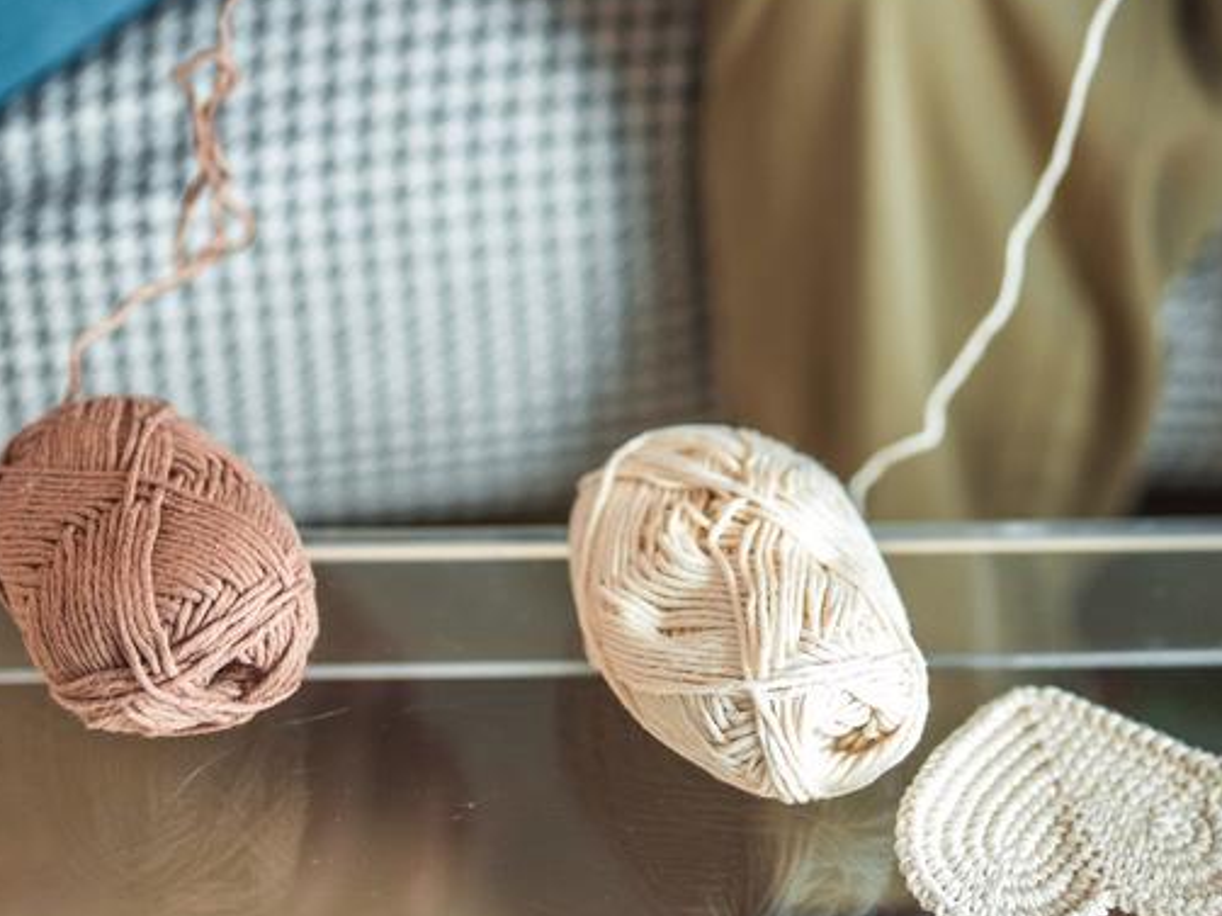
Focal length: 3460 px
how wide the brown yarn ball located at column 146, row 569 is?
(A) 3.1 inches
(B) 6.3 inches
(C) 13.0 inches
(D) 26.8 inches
(A)
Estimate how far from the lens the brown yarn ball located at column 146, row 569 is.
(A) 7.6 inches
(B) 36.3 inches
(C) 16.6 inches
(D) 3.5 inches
(B)
